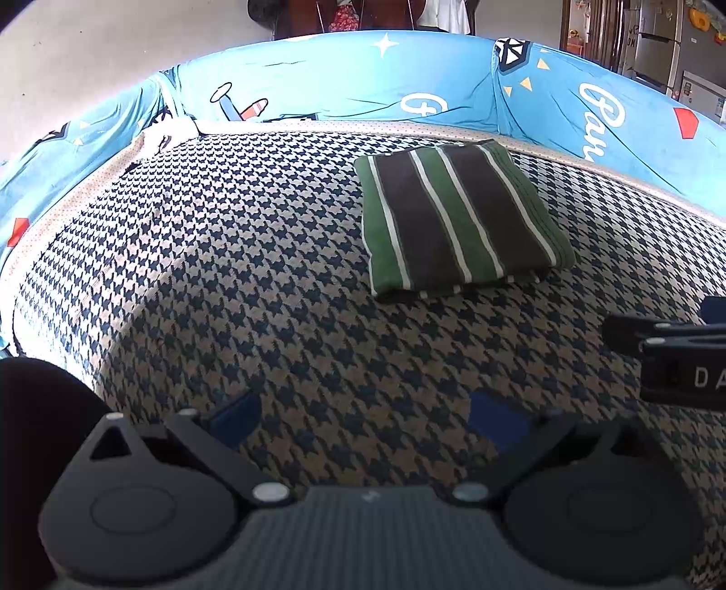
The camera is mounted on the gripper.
Input: how far is it point (355, 348) to the point @ (458, 223)
Give it in inches. A rough figure will do.
Output: About 5 inches.
Input: Checking: how far is the point @ (458, 223) from my camera right now in inches? A rough figure will do.
Output: About 11 inches.
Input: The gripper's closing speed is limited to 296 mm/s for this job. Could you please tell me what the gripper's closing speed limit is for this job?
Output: 296 mm/s
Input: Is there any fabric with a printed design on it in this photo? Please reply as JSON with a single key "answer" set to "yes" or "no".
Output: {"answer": "yes"}
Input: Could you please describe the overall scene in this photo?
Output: A striped green and dark brown cloth item lies on a surface covered in a houndstooth-patterned fabric, with a light blue printed fabric around the far edge. Dark gripper parts are visible in the foreground, and some hanging clothes and household items can be seen in the background.
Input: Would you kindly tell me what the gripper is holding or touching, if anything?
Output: It isn't holding anything.
